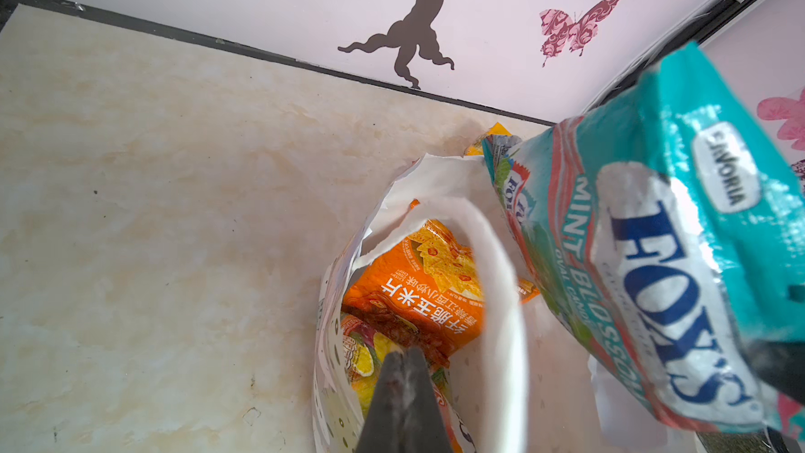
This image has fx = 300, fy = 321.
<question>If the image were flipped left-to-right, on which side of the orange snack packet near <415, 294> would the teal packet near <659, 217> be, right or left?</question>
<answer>left</answer>
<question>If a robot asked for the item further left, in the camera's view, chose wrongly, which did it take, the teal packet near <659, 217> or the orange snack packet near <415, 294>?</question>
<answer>the teal packet</answer>
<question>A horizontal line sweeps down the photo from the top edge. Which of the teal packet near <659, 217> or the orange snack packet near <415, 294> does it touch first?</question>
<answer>the teal packet</answer>
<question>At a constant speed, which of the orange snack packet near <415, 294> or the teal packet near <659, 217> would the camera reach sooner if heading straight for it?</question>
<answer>the teal packet</answer>
